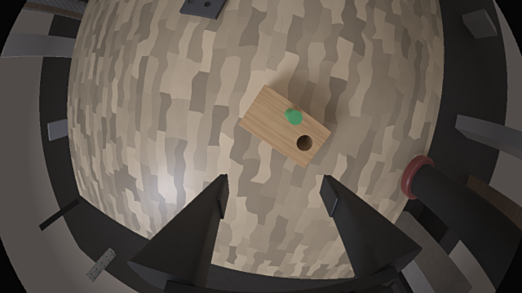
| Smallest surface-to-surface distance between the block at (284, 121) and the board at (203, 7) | 13.1 centimetres |
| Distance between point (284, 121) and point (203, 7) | 21.2 centimetres |
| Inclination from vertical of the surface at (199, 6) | 90 degrees |
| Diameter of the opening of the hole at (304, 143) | 2.0 centimetres |
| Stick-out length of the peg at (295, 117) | 4.5 centimetres |
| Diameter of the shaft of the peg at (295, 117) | 1.3 centimetres |
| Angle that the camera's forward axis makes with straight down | 16 degrees |
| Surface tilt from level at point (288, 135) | 0 degrees |
